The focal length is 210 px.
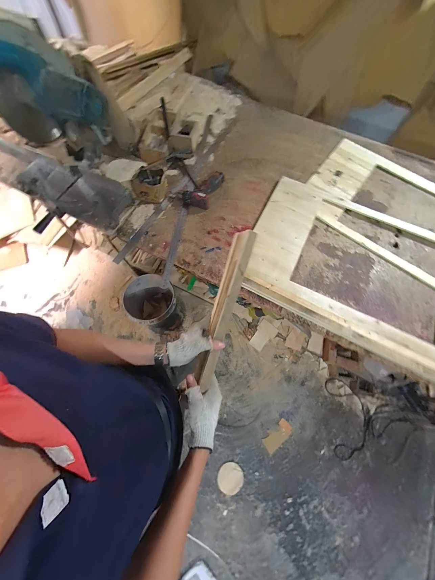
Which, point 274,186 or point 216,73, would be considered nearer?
point 274,186

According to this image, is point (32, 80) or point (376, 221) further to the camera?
point (376, 221)

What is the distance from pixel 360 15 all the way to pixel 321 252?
46.89 inches

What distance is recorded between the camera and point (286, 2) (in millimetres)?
1002

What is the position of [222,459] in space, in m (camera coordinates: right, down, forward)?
(0.026, 0.972, 1.200)

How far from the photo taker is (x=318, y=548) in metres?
1.06

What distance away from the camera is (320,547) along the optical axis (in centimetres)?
106.4

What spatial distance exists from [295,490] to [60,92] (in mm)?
1950

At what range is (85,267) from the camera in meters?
1.58

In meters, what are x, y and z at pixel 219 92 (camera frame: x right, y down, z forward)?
(0.010, -1.065, 1.123)

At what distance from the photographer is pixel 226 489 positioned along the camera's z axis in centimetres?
114.1

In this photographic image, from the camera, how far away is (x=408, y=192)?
3.105ft

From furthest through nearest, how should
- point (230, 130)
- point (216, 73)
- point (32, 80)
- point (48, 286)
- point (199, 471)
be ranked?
point (48, 286), point (216, 73), point (230, 130), point (32, 80), point (199, 471)

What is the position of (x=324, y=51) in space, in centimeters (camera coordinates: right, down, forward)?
(57.8, -128.8, 112.5)

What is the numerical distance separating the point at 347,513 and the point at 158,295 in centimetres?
164.1

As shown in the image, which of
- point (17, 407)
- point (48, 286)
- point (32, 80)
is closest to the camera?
point (17, 407)

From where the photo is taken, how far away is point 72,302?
1484 millimetres

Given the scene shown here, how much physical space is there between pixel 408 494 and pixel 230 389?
1098mm

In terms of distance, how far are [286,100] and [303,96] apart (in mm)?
102

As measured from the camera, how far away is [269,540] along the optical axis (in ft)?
3.47

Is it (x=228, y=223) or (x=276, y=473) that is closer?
(x=228, y=223)

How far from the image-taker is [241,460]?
120.0cm

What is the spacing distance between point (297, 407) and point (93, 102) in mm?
1701
